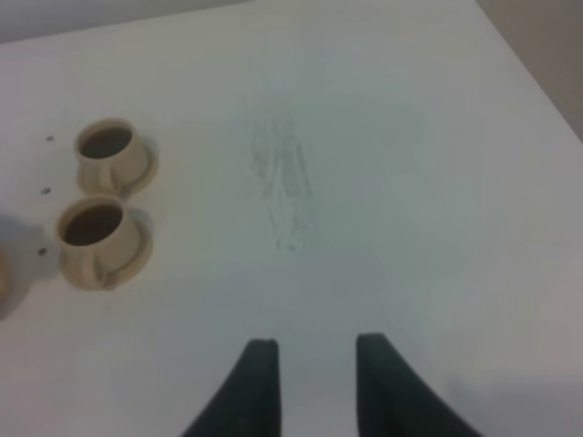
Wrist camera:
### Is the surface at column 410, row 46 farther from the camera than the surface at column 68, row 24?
no

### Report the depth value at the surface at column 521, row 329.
15.0 inches

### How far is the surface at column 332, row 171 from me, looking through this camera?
19.4 inches

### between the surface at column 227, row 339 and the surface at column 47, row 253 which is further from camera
the surface at column 47, row 253

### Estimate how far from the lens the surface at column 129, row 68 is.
24.3 inches

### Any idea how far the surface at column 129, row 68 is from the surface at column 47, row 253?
9.9 inches

